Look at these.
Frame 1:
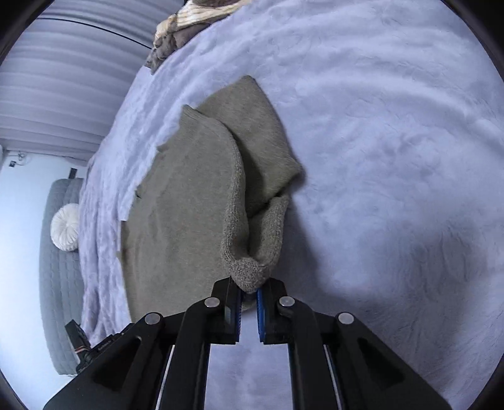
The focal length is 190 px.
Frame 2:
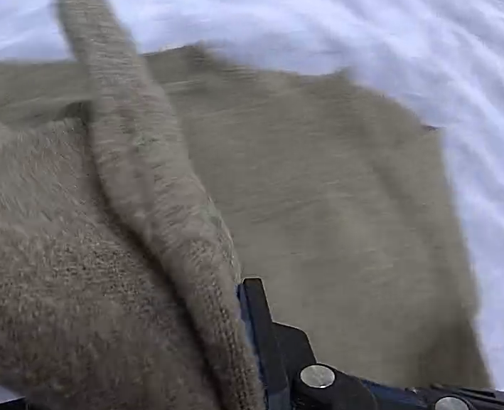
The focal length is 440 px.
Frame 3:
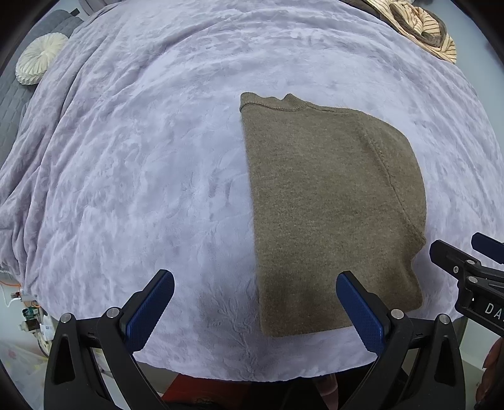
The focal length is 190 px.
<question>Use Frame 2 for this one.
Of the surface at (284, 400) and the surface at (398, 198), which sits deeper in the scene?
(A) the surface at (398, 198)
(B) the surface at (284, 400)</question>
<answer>(A) the surface at (398, 198)</answer>
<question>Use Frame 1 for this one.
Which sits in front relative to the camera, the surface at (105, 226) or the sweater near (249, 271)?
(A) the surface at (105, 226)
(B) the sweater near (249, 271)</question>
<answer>(B) the sweater near (249, 271)</answer>
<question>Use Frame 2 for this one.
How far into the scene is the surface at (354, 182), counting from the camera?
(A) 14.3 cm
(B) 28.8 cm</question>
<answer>(B) 28.8 cm</answer>
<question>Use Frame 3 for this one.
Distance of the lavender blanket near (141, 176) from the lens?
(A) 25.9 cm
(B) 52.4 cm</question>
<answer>(A) 25.9 cm</answer>
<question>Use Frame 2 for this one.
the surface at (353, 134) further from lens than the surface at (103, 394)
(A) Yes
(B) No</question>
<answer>(A) Yes</answer>
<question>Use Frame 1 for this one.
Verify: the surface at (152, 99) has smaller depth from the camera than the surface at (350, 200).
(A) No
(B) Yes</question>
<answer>(A) No</answer>
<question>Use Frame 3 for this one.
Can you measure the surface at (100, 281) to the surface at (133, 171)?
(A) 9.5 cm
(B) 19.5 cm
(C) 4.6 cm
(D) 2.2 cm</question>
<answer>(B) 19.5 cm</answer>
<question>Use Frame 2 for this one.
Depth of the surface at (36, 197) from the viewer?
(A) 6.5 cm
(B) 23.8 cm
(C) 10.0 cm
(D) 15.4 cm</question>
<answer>(C) 10.0 cm</answer>
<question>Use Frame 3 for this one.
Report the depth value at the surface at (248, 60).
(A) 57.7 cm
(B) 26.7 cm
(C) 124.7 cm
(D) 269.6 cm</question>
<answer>(B) 26.7 cm</answer>
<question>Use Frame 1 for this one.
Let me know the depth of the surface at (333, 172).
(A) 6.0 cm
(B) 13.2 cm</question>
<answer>(B) 13.2 cm</answer>
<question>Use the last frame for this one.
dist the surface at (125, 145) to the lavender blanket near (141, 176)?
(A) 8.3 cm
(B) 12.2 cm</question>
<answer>(A) 8.3 cm</answer>
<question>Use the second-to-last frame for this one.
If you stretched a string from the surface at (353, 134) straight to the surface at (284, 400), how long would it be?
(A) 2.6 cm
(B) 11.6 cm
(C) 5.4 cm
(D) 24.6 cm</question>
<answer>(D) 24.6 cm</answer>
